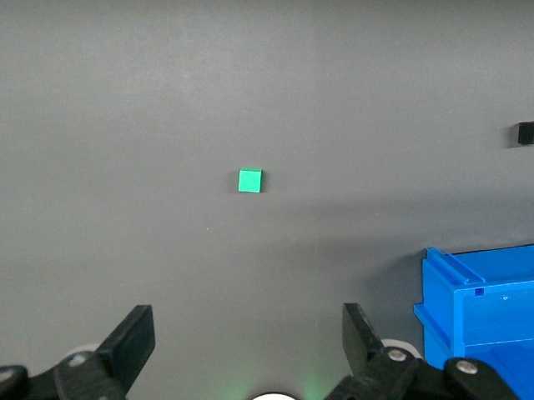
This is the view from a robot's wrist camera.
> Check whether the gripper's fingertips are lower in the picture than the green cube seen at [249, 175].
Yes.
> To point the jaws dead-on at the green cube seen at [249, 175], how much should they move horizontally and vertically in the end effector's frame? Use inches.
The gripper should go 1.0 inches left and 3.0 inches up.
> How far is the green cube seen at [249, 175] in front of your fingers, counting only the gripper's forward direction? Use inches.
15.0 inches ahead.
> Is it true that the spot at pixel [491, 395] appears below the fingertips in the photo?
Yes.
